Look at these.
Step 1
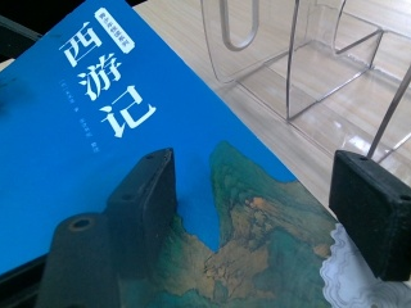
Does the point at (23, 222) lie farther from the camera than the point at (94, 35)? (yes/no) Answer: no
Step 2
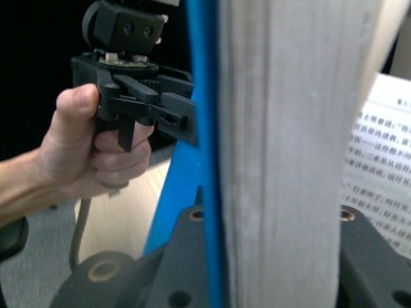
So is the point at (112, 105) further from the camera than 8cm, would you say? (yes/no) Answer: yes
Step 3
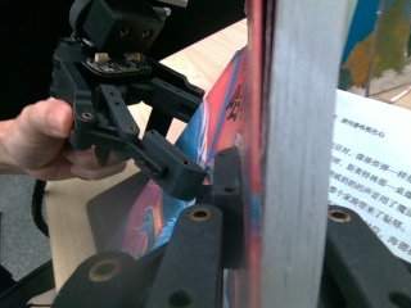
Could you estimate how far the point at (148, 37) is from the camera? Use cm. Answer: ~19.6cm
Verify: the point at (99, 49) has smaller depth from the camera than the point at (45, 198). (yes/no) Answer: yes
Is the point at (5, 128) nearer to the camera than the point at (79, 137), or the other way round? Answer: the point at (79, 137)
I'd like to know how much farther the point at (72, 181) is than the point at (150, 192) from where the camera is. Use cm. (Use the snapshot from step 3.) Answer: ~13.3cm
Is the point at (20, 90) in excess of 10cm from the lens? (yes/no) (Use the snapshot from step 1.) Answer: yes
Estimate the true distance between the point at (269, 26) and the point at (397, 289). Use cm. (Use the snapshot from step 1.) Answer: ~35.2cm
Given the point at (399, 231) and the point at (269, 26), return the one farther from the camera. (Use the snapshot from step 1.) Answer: the point at (269, 26)
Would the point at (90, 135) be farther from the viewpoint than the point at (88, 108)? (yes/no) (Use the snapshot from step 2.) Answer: yes
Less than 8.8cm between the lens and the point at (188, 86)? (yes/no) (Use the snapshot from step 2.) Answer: no
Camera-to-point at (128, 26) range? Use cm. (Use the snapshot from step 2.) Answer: ~19.8cm
